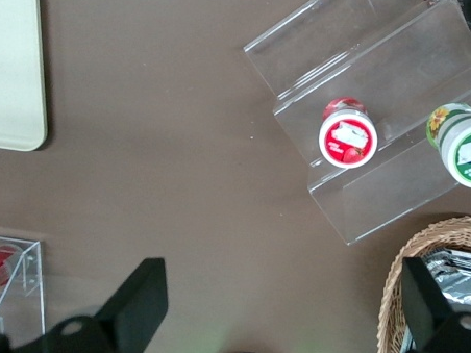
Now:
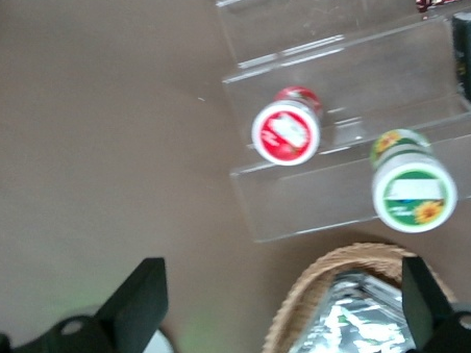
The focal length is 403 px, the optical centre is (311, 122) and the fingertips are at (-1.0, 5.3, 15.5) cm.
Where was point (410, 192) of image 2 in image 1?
out of view
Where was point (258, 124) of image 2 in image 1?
[322, 138]
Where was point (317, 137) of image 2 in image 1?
[375, 134]
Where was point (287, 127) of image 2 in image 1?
[348, 133]
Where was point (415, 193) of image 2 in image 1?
out of view
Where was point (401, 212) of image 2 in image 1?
out of view
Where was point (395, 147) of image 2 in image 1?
[447, 120]
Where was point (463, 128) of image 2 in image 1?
out of view
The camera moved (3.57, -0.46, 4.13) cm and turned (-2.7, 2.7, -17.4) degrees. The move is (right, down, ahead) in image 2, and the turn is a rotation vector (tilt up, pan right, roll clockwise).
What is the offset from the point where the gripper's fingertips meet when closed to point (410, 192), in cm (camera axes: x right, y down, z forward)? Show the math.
Same point in image 1: out of view, so can't triangulate
Depth by eye ≈ 27.9 cm
Right of the camera = (x - centre x) × depth / focal length = (410 - 311) × 27.9 / 403 = 6.9 cm
Down from the camera = (y - centre y) × depth / focal length = (192 - 122) × 27.9 / 403 = 4.8 cm
From the fingertips = (right, down, depth) - fingertips = (6.9, 4.8, 27.9) - (-1.0, 5.3, 15.5) = (7.9, -0.5, 12.4) cm
Is that point where the fingertips would close? no
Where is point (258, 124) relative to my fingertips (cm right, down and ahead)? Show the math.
Same point in image 1: (322, 138)
Lens distortion: small
Corrected for the turn = (322, 138) rotated by (2.7, -2.7, 17.4) degrees = (301, 119)
Shift in x = 301 - 258 = 43 px
Pixels from centre = 301 - 311 = -10 px
Depth = (focal length × move right - pixels from centre × move ahead) / shift = (403 × 3.57 - (-10) × 4.13) / 43 = (1438.71 - (-41.3)) / 43 = 1480.01 / 43 = 34.4 cm
Right of the camera = (x - centre x) × depth / focal length = (258 - 311) × 34.4 / 403 = -4.5 cm
Down from the camera = (y - centre y) × depth / focal length = (124 - 122) × 34.4 / 403 = 0.2 cm
From the fingertips = (right, down, depth) - fingertips = (-4.5, 0.2, 34.4) - (-1.0, 5.3, 15.5) = (-3.5, -5.1, 18.9) cm
Is that point where the fingertips would close? no
